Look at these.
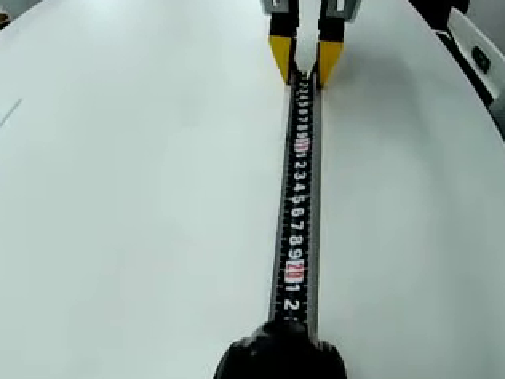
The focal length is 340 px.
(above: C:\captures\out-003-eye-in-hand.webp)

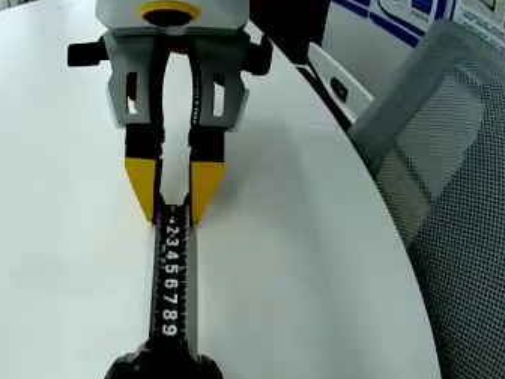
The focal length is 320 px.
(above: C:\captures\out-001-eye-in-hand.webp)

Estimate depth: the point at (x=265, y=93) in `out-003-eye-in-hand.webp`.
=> 307 millimeters from the camera.
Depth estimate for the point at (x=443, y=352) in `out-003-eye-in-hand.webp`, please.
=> 147 millimeters, roughly.
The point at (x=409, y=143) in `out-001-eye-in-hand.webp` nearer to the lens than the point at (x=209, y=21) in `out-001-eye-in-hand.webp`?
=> nope
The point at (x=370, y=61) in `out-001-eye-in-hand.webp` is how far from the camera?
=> Its depth is about 562 millimeters.
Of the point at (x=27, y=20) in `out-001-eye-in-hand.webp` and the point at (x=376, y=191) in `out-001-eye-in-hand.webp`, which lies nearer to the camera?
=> The point at (x=376, y=191) in `out-001-eye-in-hand.webp`, by the look of it.
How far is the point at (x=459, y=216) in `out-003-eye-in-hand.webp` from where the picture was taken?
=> Roughly 203 millimeters from the viewpoint.
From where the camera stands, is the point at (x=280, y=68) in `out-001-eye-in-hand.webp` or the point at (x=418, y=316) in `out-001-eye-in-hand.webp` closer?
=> It looks like the point at (x=418, y=316) in `out-001-eye-in-hand.webp` is nearer.
